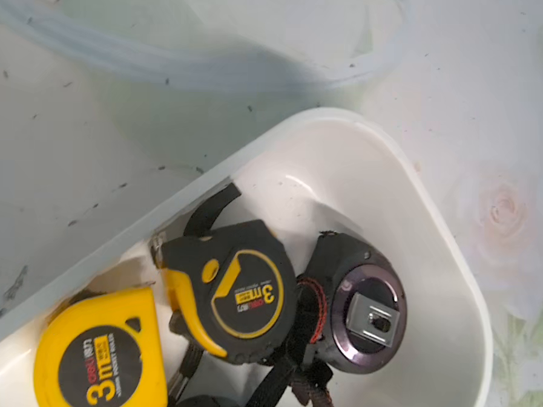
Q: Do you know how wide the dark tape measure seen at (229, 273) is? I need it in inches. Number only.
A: 2.6
